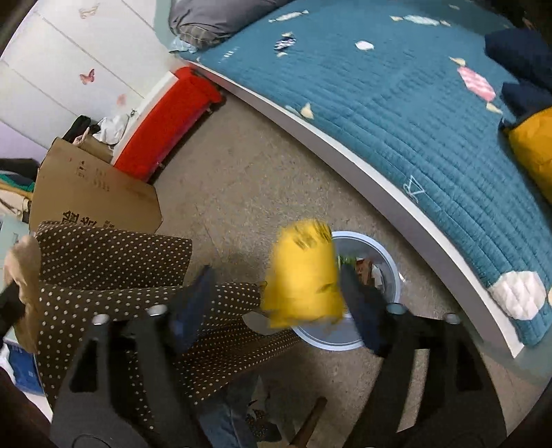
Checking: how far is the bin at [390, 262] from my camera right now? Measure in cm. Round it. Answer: It's roughly 35 cm from the lens.
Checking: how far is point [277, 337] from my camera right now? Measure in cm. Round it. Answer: It's roughly 43 cm from the lens.
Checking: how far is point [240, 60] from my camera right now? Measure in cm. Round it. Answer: It's roughly 53 cm from the lens.
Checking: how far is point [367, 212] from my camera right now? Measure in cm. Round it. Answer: It's roughly 65 cm from the lens.
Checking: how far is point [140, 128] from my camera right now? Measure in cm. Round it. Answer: It's roughly 101 cm from the lens.
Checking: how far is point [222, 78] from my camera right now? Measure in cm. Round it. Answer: It's roughly 62 cm from the lens.
